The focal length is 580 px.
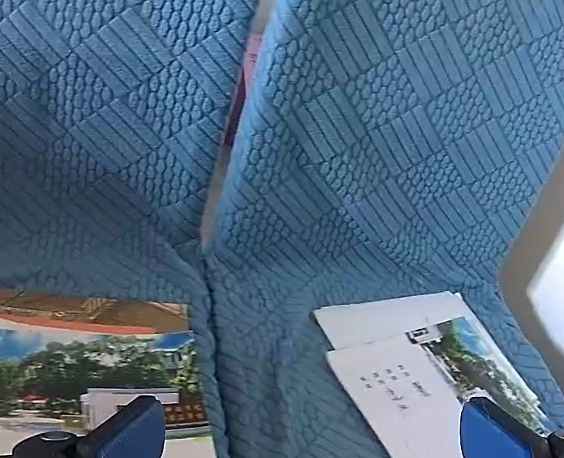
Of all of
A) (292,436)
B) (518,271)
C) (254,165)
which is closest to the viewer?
(292,436)

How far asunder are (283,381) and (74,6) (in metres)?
0.38

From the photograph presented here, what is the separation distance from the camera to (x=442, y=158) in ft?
1.95

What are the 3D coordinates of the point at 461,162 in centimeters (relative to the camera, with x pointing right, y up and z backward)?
(19.3, 7.4, -59.9)

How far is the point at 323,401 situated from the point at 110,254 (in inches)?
9.98

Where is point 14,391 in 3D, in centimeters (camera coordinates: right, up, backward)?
(-19.2, -11.2, -36.6)

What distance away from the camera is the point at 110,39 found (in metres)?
0.48

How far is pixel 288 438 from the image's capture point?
0.45 metres

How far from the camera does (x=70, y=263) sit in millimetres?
533

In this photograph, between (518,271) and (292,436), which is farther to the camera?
(518,271)

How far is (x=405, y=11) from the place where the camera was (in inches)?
19.37

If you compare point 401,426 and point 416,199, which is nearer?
point 401,426

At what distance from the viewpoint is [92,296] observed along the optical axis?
507 millimetres

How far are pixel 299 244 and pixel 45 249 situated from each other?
0.26m

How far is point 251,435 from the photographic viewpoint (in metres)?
0.45

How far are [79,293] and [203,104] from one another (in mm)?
210

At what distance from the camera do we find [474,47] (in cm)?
52.6

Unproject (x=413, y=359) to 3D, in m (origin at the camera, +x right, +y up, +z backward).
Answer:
(0.133, -0.132, -0.566)

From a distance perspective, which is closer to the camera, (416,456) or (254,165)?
(416,456)

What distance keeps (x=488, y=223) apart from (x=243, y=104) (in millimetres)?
323

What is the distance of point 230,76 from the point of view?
51.8cm

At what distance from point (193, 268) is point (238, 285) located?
0.05 m

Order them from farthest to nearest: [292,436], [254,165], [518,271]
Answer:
[518,271] → [254,165] → [292,436]
